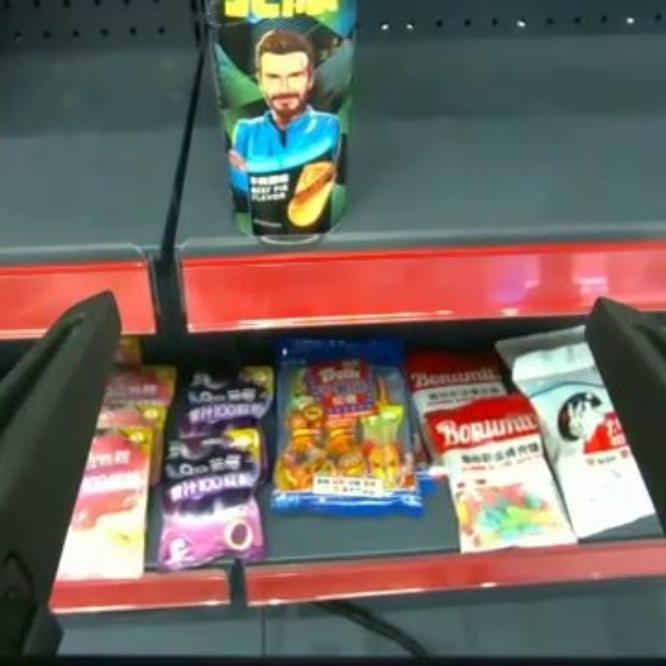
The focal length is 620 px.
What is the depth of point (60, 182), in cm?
38.6
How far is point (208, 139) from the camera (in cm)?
41.9
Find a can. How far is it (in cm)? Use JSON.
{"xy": [282, 39], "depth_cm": 25.3}
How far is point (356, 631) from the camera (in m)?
0.970
